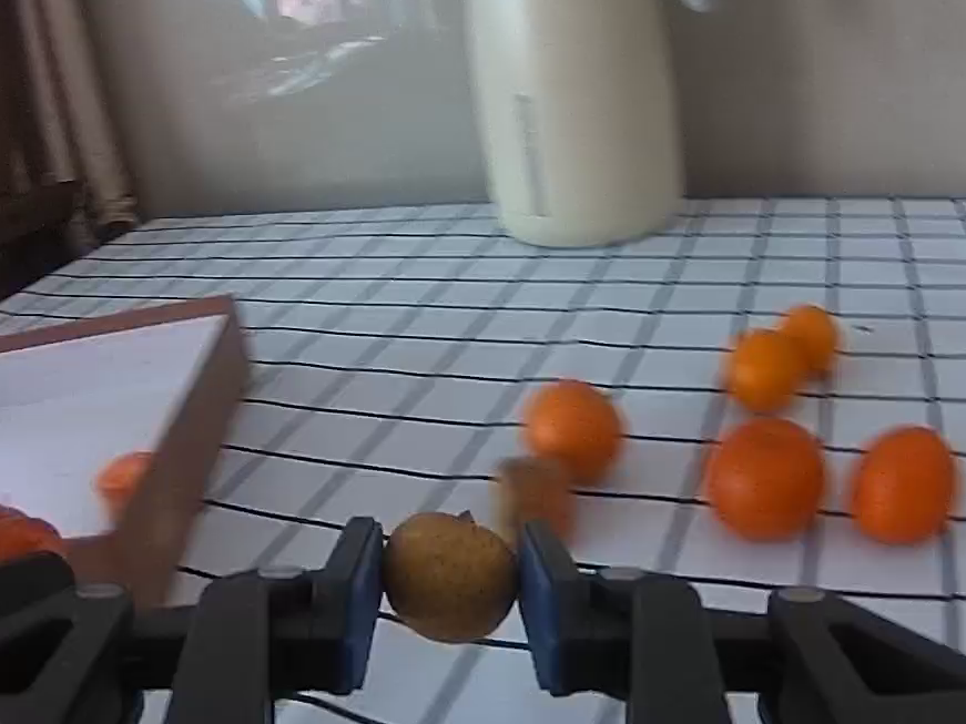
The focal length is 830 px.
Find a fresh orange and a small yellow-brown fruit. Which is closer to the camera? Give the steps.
Fresh orange: at (571, 422), depth ~ 29.4 cm
Small yellow-brown fruit: at (448, 572), depth ~ 12.7 cm
Comparison: 12.7 < 29.4
Closer: small yellow-brown fruit
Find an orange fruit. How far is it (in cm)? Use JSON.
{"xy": [762, 472], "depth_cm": 24.8}
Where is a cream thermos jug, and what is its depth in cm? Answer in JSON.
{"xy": [571, 72], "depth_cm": 49.4}
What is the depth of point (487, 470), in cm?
33.0
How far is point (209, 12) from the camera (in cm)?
75.4
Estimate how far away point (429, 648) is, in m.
0.245
